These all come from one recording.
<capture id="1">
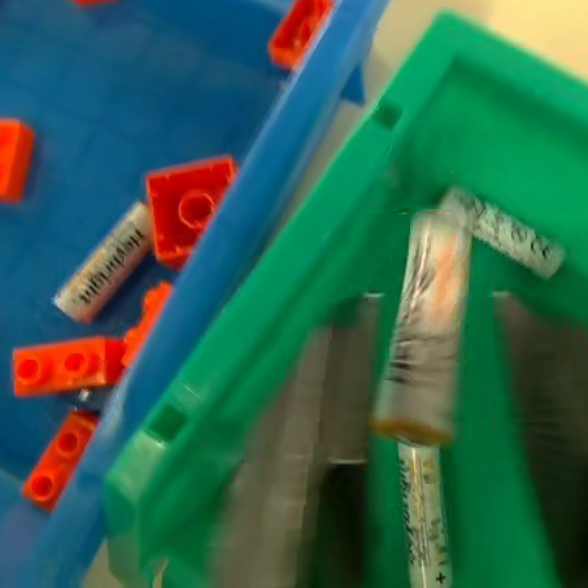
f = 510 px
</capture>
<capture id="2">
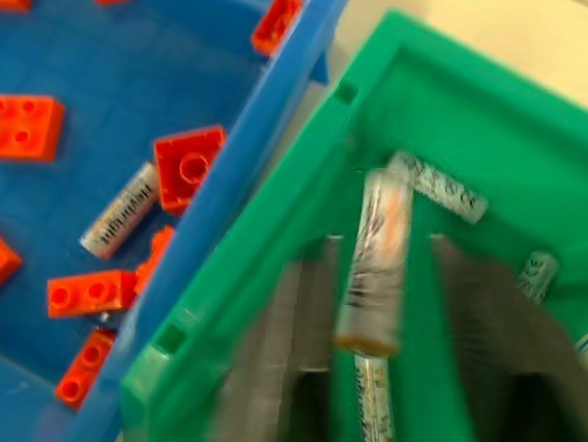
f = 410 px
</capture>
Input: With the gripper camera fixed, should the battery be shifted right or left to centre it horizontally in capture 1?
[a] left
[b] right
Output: [b] right
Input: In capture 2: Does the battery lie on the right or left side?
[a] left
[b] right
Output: [a] left
